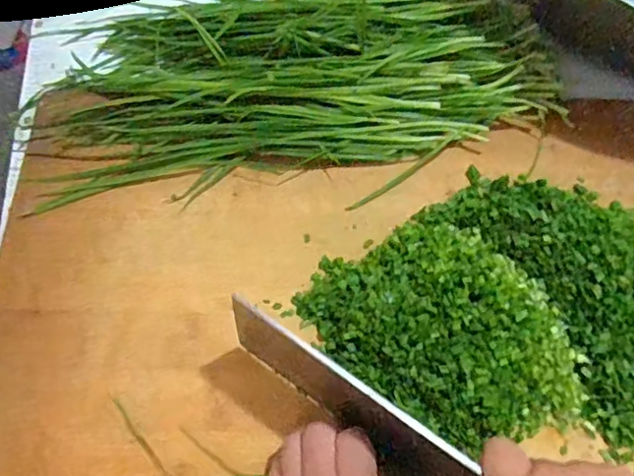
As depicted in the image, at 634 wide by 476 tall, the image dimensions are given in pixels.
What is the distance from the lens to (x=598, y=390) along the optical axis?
412 millimetres

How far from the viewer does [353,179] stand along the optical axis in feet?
1.61

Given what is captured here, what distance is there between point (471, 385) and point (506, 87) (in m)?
0.28

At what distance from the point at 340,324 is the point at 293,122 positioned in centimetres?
18.3

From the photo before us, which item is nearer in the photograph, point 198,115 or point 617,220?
point 617,220

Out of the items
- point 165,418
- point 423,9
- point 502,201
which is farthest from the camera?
point 423,9

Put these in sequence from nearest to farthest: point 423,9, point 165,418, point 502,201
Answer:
point 165,418, point 502,201, point 423,9

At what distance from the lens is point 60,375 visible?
42.4 centimetres

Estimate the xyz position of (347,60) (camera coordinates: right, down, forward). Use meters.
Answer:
(0.027, -0.159, 0.504)

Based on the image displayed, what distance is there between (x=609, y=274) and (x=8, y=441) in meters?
0.45

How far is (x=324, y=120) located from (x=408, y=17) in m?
0.14

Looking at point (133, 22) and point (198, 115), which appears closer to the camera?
point (198, 115)

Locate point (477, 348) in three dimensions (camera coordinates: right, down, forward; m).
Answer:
(0.115, 0.079, 0.406)

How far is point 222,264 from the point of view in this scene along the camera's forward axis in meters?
0.46

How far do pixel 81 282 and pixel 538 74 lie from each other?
0.44 metres

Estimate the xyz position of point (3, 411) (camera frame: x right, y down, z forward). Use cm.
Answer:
(-22.5, 12.5, 41.2)

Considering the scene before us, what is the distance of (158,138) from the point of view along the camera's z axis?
0.49 meters

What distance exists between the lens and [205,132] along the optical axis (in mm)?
492

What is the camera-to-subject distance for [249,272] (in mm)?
458

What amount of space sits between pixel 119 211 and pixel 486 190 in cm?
31.4

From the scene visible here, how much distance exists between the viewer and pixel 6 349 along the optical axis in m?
0.43

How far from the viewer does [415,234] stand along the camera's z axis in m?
0.46
